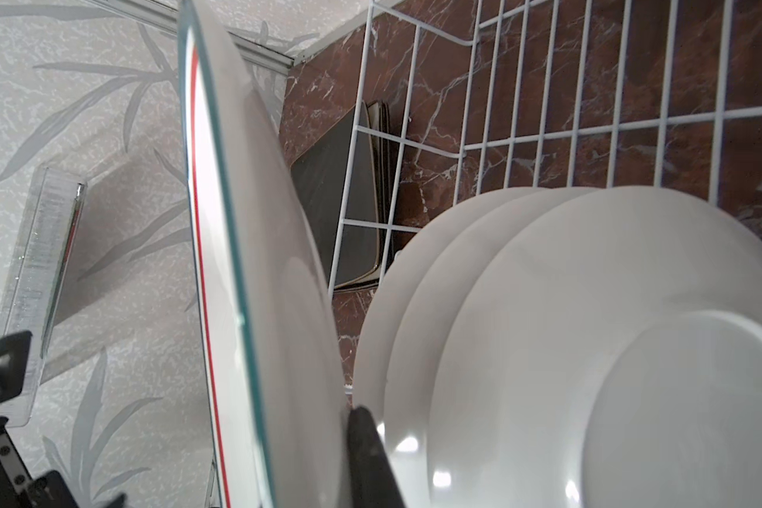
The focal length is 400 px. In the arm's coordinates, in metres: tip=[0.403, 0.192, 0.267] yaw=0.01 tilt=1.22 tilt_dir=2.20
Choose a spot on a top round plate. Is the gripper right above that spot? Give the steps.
Top round plate: at (272, 361)
Spot straight below the gripper: (705, 394)
Error right in the image: about 0.028 m, ignoring height (the point only appears left of the landing spot because of the viewpoint)
Error up in the image: about 0.012 m
Image right, in the arm's axes = (cos(yaw), sin(yaw)) = (cos(0.01), sin(0.01)) = (1.000, 0.010)
Image up, in the arm's axes = (-sin(yaw), cos(yaw)) = (-0.010, 1.000)
Move = error right * image right + error up * image up = 0.028 * (1.000, 0.010) + 0.012 * (-0.010, 1.000) = (0.028, 0.012) m
New position = tip + move = (0.403, 0.192) + (0.028, 0.012) = (0.431, 0.204) m
Distance to move = sqrt(0.028^2 + 0.012^2) = 0.030 m
Lined up (within 0.02 m)? 0.030 >= 0.02, so no
